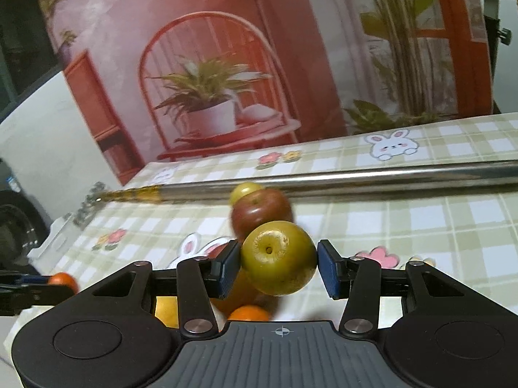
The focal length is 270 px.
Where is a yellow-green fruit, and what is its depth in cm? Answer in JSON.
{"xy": [278, 254], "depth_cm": 13.1}
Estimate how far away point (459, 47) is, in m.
0.45
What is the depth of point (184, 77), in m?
0.65
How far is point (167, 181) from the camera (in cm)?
52.7
